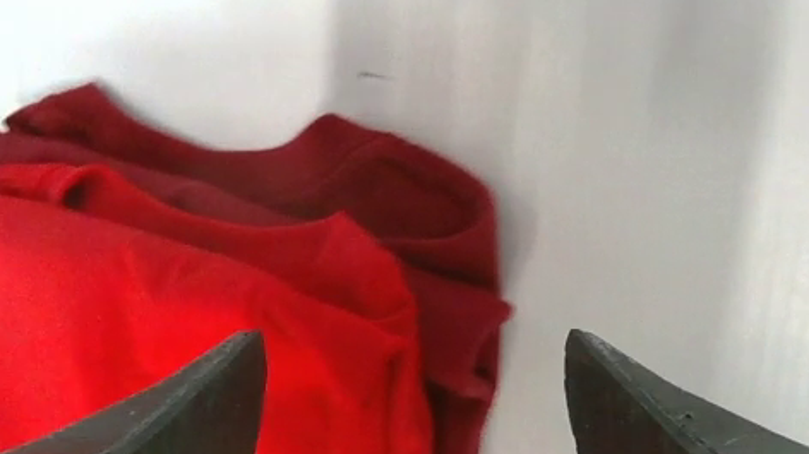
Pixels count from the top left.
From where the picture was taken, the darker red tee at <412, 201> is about 205 millimetres away.
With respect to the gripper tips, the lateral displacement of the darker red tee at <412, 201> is 1 millimetre to the left.
